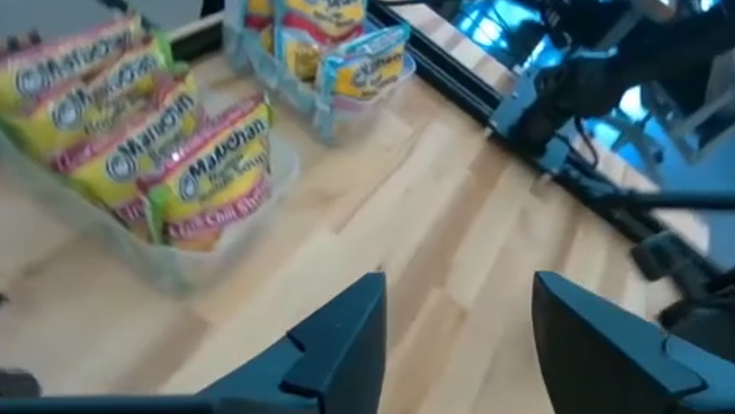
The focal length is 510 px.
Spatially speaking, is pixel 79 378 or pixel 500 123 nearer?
pixel 79 378

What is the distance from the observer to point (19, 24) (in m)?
1.485

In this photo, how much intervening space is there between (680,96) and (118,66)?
230.8 cm

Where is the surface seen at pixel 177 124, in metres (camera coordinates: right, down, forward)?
(-0.143, -0.063, 0.400)

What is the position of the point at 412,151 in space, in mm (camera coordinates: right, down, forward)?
(60, -71, 648)

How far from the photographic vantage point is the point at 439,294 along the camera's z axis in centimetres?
52.4

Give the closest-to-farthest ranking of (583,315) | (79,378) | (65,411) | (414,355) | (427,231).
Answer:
(65,411) < (583,315) < (79,378) < (414,355) < (427,231)

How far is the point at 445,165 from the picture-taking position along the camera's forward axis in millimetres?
657

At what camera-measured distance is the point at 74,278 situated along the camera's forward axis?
1.291 ft

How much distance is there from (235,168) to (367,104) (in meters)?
0.198

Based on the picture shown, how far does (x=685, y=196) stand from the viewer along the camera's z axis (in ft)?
2.164

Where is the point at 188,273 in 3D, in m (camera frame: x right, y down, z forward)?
(-0.132, 0.050, 0.392)

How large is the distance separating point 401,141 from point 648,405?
0.599 metres

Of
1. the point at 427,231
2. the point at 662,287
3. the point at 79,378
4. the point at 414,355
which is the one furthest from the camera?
the point at 662,287

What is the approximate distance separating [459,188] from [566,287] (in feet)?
1.821

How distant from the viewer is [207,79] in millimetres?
571

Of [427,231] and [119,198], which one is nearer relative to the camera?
[119,198]

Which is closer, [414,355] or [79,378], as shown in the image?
[79,378]

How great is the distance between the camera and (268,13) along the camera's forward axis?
0.548 metres

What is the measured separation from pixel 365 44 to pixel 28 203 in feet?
1.107

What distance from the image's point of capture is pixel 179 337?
1.304 feet

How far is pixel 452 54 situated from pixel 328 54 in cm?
33.0

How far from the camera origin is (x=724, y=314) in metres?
0.353
